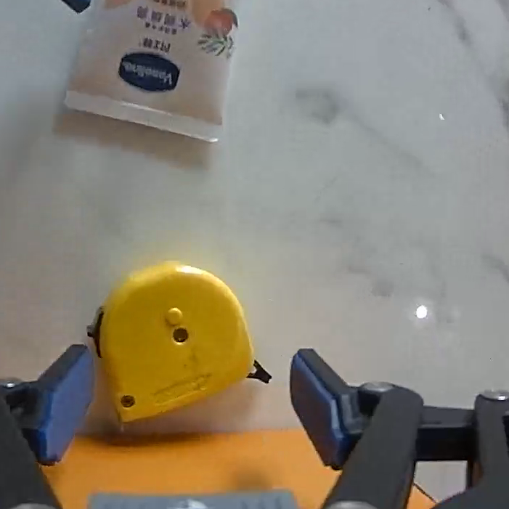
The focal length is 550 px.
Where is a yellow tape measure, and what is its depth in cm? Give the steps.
Position in the image: (170, 341)
Endpoints: (145, 269), (188, 406)
Span in pixels = sqrt((188 - 145)**2 + (406 - 269)**2) = 144 px
Actual span ~ 5.1 cm
Depth = focal length * actual span / span in pixels = 550 * 5.1 / 144 = 19.5 cm
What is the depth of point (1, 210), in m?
0.188
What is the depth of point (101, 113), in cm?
18.9
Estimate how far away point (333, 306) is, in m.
0.216
